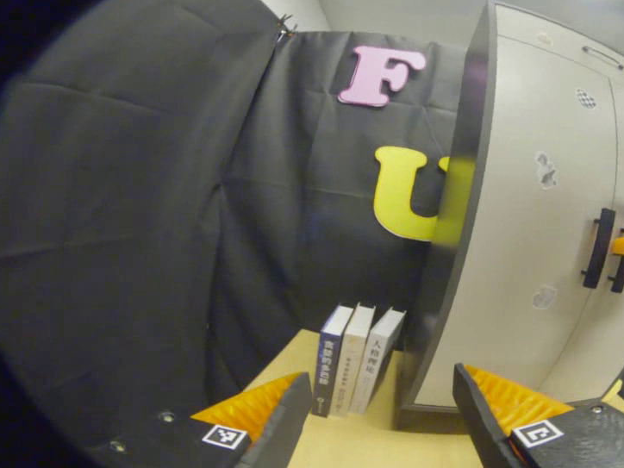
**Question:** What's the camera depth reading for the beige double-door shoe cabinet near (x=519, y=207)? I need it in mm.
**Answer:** 330 mm

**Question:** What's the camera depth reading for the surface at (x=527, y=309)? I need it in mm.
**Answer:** 338 mm

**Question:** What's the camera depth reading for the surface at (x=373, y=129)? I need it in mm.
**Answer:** 876 mm

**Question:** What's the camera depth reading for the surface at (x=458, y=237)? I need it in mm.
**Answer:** 376 mm

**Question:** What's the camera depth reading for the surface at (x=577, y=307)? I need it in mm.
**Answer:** 297 mm

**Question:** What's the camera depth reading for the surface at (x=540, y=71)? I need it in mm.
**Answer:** 276 mm

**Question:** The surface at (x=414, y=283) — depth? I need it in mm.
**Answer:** 858 mm

